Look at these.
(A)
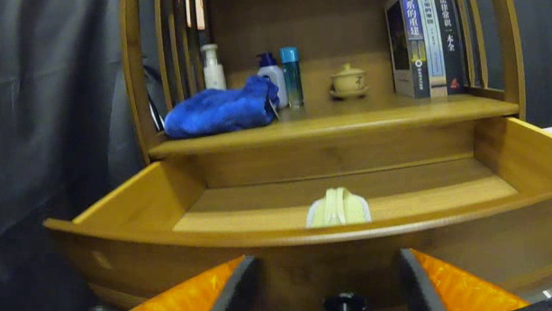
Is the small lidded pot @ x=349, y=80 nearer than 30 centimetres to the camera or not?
no

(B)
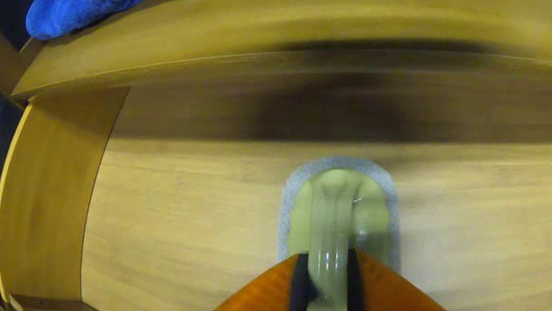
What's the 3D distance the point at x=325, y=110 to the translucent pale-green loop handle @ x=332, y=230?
Somewhere around 13.1 centimetres.

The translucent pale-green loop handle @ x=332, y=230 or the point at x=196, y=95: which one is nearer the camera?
Closer: the translucent pale-green loop handle @ x=332, y=230

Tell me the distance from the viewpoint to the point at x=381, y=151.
21.6 centimetres from the camera.

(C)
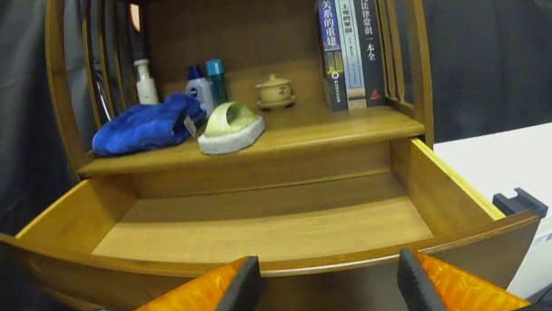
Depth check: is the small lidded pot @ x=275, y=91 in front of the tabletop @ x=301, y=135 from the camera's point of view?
no

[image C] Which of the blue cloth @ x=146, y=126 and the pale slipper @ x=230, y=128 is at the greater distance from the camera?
Probably the blue cloth.

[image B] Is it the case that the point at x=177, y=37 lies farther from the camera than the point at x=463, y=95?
no

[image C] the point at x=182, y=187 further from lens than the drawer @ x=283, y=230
yes

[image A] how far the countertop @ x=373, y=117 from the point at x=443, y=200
Roughly 16.7 centimetres.

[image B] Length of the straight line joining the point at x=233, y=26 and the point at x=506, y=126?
I get 22.9 centimetres.

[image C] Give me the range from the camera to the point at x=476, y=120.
It's 97.4 centimetres away.

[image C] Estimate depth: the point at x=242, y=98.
Looks like 74.3 centimetres.

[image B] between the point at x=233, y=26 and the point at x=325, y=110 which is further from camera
The point at x=325, y=110, I'd say.

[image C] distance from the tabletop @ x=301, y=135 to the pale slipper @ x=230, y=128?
About 9.9 centimetres.

